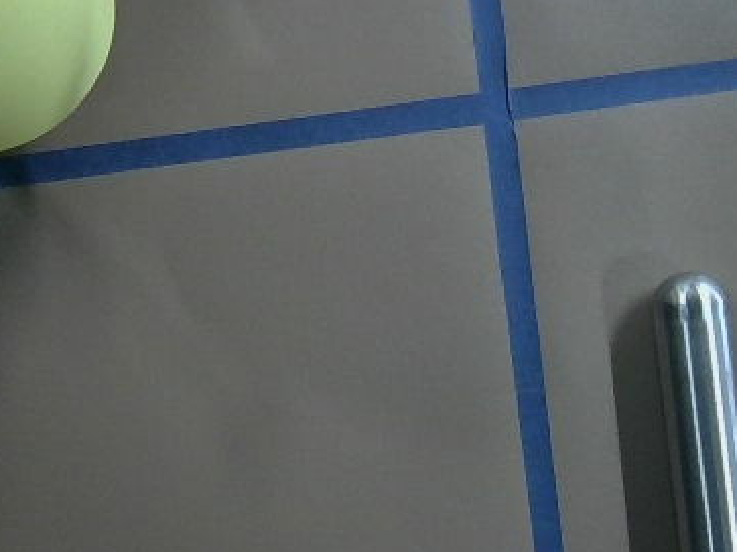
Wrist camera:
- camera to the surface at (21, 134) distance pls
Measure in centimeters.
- Around 22.2 centimeters.
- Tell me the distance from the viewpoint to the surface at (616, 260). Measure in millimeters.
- Around 301 millimeters.
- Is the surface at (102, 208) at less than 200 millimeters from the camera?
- No.
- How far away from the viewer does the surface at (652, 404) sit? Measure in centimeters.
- Around 30.3 centimeters.
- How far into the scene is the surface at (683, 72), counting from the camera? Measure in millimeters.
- Around 296 millimeters.
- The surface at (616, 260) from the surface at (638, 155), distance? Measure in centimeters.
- Around 3.4 centimeters.
